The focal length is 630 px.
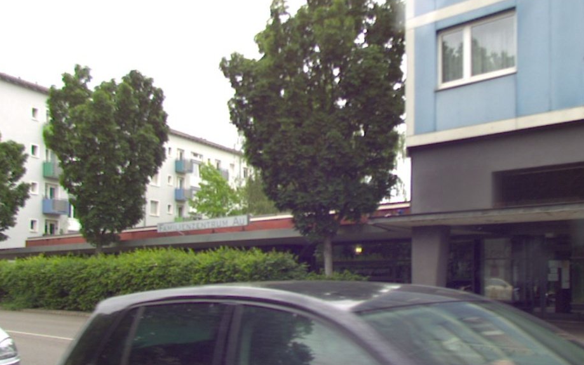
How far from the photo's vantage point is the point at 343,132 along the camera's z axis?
17888 mm

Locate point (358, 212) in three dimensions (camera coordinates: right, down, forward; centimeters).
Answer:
(201, 88, 1885)

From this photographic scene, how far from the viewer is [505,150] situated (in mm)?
14559

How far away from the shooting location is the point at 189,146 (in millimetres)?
66286

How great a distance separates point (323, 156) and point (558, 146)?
8.66 metres

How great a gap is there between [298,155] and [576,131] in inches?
288

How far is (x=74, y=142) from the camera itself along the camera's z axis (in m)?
28.2

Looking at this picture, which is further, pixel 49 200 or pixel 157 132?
pixel 49 200

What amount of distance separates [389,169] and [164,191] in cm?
4528

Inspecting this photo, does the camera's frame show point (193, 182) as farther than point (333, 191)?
Yes

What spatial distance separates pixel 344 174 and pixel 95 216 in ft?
43.6

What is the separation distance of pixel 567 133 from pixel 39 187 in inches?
1719

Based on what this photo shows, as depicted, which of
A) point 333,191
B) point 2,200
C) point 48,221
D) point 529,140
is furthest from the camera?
point 48,221

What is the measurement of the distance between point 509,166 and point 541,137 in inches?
37.0

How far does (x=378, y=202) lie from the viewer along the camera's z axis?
1926 centimetres

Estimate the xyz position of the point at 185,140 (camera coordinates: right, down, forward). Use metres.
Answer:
(-10.56, -3.99, 64.94)

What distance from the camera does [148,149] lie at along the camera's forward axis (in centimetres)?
2819

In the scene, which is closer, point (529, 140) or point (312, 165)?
point (529, 140)

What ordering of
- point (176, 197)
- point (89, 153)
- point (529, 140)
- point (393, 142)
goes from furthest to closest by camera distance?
point (176, 197) > point (89, 153) > point (393, 142) > point (529, 140)

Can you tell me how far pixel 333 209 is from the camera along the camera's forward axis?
18128mm

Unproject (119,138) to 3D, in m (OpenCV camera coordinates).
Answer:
(-7.41, -1.78, 28.13)

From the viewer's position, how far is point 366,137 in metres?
17.8

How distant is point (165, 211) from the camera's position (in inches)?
2442
